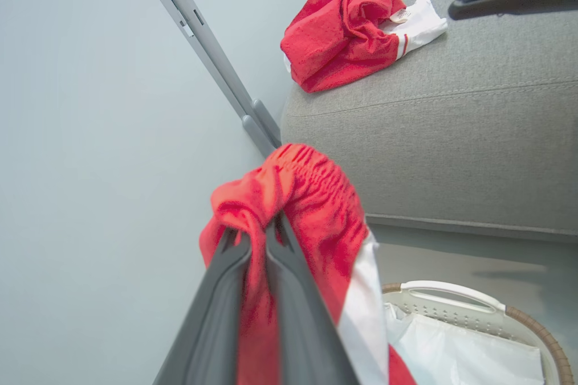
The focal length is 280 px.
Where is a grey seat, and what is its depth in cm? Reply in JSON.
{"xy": [454, 131], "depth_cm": 32.5}
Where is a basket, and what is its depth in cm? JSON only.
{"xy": [454, 290], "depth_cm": 32.9}
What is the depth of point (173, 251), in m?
0.594
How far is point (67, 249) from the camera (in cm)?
43.8
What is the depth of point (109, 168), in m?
0.482
